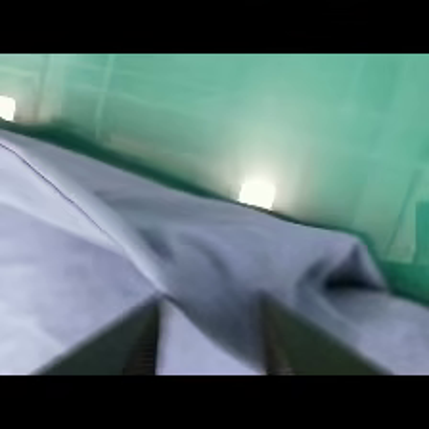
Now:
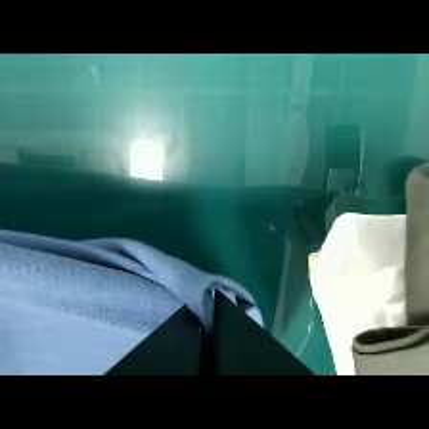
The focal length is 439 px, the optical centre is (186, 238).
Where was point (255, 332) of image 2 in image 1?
on the gripper
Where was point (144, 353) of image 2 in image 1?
on the gripper
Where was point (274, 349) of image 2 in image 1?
on the gripper
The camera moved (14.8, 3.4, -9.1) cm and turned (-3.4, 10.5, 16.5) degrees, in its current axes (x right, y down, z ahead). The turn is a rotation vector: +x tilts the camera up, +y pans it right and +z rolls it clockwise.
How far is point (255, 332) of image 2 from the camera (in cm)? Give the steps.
Same point in image 1: it moves with the camera, so can't triangulate
Depth by eye ≈ 13.0 cm
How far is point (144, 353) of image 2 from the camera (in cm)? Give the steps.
Same point in image 1: it moves with the camera, so can't triangulate
Depth by eye ≈ 11.5 cm
